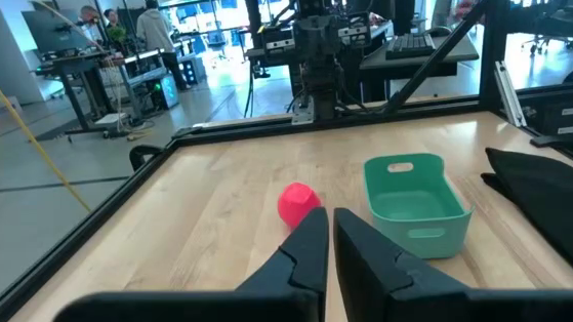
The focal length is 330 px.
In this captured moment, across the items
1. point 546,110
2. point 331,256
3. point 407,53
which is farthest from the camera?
point 407,53

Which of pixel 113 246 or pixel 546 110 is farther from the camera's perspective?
pixel 546 110

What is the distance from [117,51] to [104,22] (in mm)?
383

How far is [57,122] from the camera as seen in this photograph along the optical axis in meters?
4.708

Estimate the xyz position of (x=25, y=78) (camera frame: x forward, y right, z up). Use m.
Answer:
(4.835, -3.682, 1.162)

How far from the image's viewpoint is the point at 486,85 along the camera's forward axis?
2.317 ft

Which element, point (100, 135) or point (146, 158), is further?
point (100, 135)

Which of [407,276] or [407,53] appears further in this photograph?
[407,53]

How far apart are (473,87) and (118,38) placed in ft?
14.566

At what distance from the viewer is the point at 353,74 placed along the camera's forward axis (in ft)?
3.542

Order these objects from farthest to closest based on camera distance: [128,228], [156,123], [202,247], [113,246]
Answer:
[156,123], [128,228], [113,246], [202,247]

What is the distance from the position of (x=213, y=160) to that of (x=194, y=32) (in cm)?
446.5

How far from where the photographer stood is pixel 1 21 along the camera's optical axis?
4534 mm

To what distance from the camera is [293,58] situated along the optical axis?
590mm

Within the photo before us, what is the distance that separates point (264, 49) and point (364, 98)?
645mm

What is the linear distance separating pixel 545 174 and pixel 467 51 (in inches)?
25.73

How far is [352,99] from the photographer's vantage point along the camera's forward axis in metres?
0.770

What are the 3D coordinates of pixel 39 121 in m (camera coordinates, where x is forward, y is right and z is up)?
(4.847, -3.504, 0.559)

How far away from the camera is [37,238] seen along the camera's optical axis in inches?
89.32

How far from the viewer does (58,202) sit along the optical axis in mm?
2744

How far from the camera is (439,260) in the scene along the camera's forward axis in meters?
0.335

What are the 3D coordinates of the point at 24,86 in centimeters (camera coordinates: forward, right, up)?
(488.1, -373.3, 105.7)

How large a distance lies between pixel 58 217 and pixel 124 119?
2.199 metres
